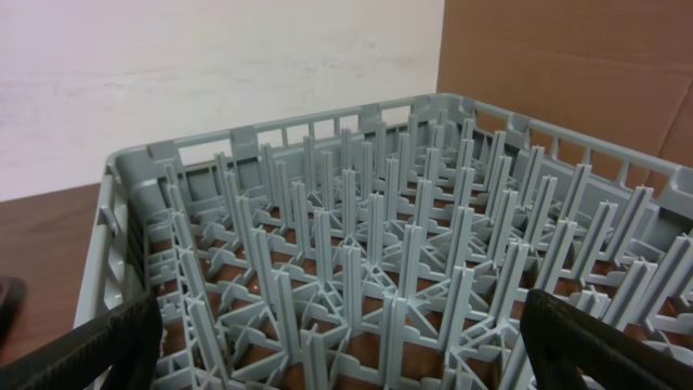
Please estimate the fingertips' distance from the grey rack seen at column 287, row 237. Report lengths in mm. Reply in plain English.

Measured at the fingertips, my distance to the grey rack is 312 mm.

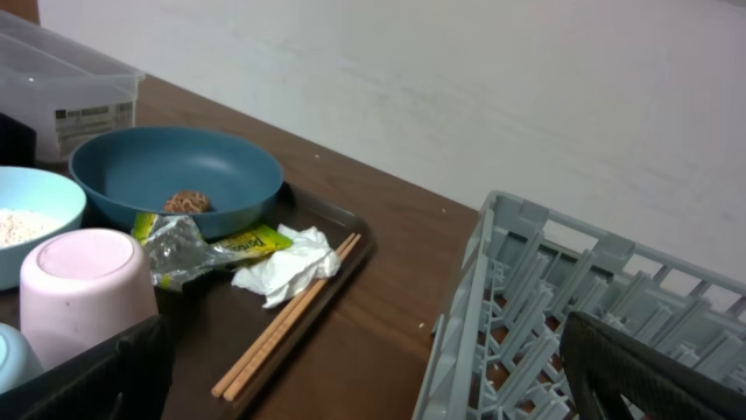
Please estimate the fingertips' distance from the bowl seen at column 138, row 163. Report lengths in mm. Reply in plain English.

Measured at the fingertips, my distance to the bowl seen at column 138, row 163 is 436 mm.

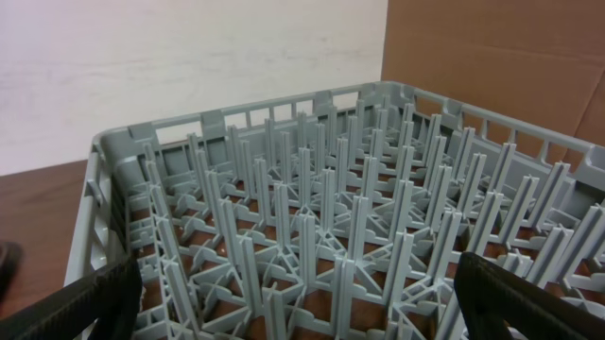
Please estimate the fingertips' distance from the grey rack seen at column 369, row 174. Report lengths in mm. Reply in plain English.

Measured at the fingertips, my distance to the grey rack is 266 mm.

